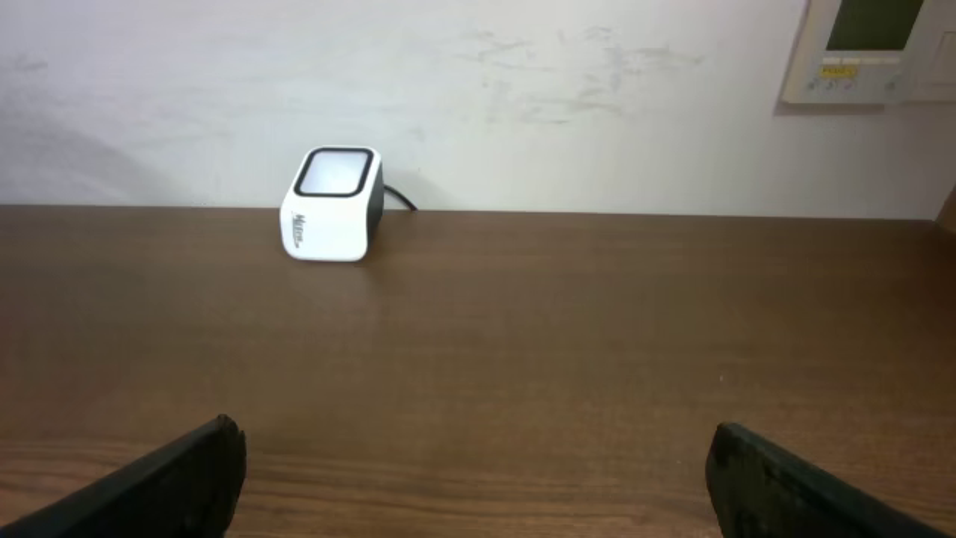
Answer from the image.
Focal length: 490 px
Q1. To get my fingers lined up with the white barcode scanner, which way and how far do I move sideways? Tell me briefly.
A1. Should be 0.146 metres left.

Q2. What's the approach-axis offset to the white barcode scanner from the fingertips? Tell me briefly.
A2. Around 0.393 metres to go.

